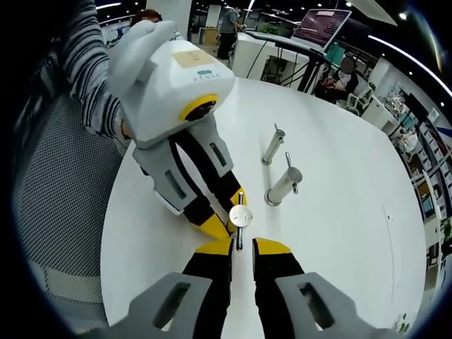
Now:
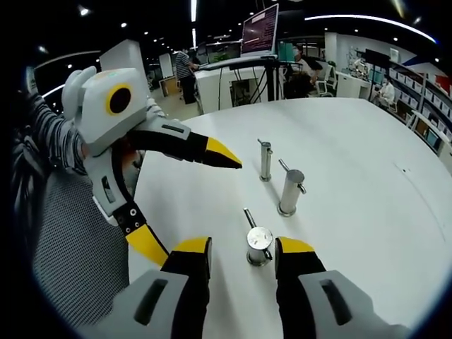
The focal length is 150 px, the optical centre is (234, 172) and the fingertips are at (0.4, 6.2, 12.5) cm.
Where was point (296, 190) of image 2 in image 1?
[289, 187]
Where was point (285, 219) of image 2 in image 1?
[268, 207]
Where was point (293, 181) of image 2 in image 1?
[290, 178]
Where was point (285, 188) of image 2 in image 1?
[280, 180]
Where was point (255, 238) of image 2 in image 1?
[237, 214]
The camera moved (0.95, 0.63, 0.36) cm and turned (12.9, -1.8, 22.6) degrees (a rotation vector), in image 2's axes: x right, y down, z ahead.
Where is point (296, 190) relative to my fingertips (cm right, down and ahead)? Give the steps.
In image 1: (289, 187)
Lens distortion: small
Without the rotation = (289, 187) rotated by (-12.9, 1.8, -22.6) degrees = (305, 197)
Shift in x = 305 - 296 = 9 px, too small to triangulate
Depth by eye ≈ 14.6 cm
Right of the camera ≈ 6.4 cm
Down from the camera ≈ 1.8 cm
Offset = (right, down, depth) - fingertips = (6.4, 1.8, 14.6) - (0.4, 6.2, 12.5) = (6.0, -4.4, 2.1) cm
Between the fingers? no
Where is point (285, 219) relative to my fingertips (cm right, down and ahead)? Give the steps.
In image 1: (268, 207)
Lens distortion: small
Without the rotation = (268, 207) rotated by (-12.9, 1.8, -22.6) degrees = (294, 226)
Shift in x = 294 - 285 = 9 px, too small to triangulate
Depth by eye ≈ 17.7 cm
Right of the camera ≈ 6.5 cm
Down from the camera ≈ 6.0 cm
Offset = (right, down, depth) - fingertips = (6.5, 6.0, 17.7) - (0.4, 6.2, 12.5) = (6.1, -0.2, 5.2) cm
Between the fingers? no
